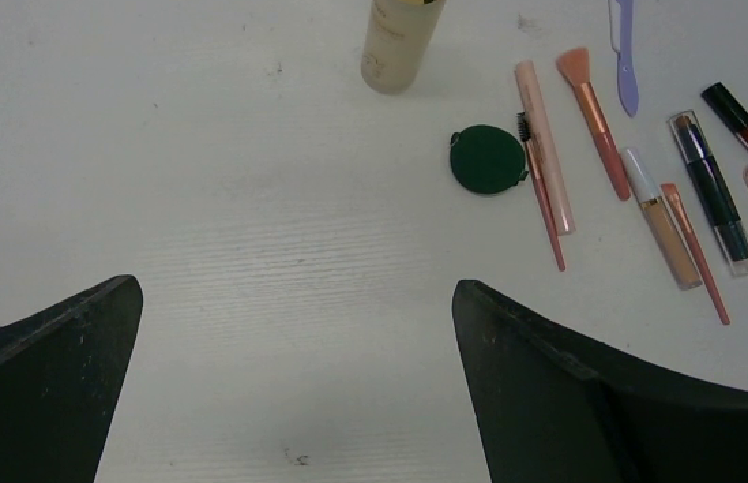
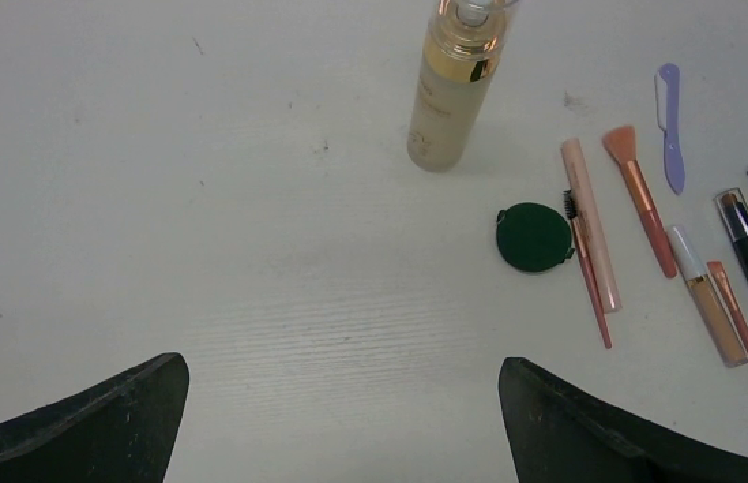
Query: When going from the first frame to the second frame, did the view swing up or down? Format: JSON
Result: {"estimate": "up"}
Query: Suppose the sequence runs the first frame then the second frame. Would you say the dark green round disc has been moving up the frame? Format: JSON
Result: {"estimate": "no"}
